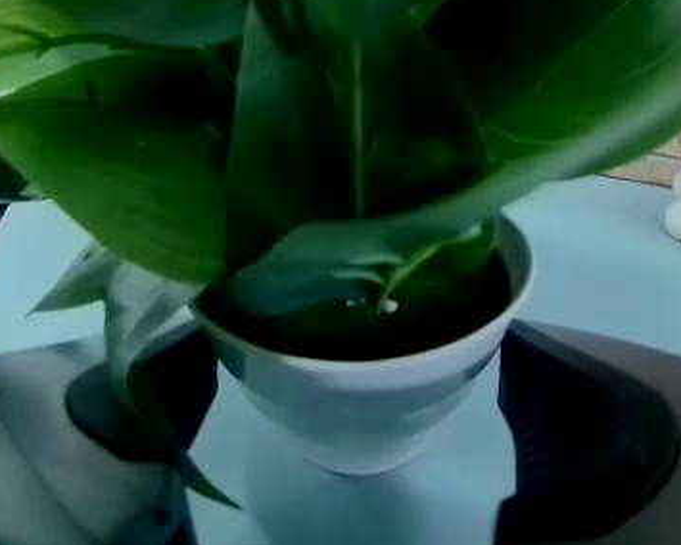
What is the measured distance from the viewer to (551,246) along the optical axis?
9.33 inches

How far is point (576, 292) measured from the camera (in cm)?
18.5

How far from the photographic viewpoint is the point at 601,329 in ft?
0.51

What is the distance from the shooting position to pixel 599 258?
212 millimetres

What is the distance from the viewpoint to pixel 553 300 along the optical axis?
0.600ft

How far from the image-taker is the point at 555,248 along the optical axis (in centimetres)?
23.4

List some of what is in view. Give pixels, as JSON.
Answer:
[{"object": "round white ceramic pot", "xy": [369, 379]}]

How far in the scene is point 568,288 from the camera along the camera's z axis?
18.9cm

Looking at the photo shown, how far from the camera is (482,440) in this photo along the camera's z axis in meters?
0.12
